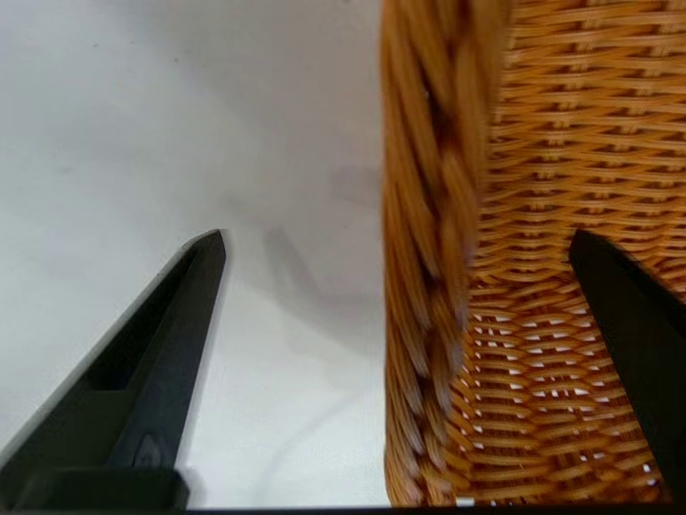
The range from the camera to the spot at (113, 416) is seven centimetres.
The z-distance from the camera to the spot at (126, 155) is fifteen centimetres.
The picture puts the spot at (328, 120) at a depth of fifteen centimetres.
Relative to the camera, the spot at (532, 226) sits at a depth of seventeen centimetres.
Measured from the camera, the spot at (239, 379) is twenty-two centimetres away.
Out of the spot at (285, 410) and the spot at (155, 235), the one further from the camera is the spot at (285, 410).
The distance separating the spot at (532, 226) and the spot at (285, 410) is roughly fifteen centimetres.
